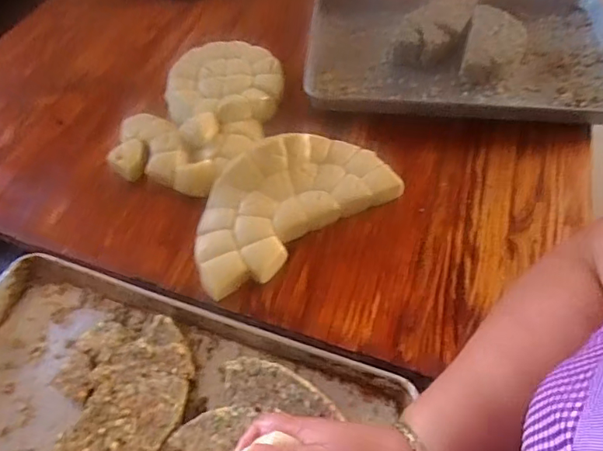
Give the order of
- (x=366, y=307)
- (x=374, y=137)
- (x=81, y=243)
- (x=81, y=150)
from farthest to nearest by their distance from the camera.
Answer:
(x=374, y=137)
(x=81, y=150)
(x=81, y=243)
(x=366, y=307)

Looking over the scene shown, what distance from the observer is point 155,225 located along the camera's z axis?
77.7cm

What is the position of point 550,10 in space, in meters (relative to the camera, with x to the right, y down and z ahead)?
(0.540, -0.468, 1.061)

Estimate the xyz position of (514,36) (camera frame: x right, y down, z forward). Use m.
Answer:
(0.432, -0.385, 0.990)

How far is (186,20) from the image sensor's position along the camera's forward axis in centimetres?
107.7

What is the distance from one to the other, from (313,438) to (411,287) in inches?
15.71

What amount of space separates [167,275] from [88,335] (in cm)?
13.6

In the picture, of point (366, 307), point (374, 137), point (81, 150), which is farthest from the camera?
point (374, 137)

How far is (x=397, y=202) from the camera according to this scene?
78.9cm

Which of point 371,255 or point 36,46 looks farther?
point 36,46

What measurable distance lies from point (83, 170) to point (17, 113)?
207 millimetres

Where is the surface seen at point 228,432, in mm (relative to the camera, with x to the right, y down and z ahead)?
(-85, 242, 580)

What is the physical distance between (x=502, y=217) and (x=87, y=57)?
901 mm

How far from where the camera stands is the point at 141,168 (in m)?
0.808

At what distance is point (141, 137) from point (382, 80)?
0.483 metres

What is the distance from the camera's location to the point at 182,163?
0.794 m

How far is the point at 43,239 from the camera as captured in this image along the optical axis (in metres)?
0.759

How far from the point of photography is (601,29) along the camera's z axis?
41.01 inches

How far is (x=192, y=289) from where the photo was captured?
710 millimetres

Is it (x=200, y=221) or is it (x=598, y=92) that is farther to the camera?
(x=598, y=92)

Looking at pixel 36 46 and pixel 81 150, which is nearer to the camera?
pixel 81 150

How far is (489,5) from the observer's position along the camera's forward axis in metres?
1.032

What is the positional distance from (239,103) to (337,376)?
1.586 feet
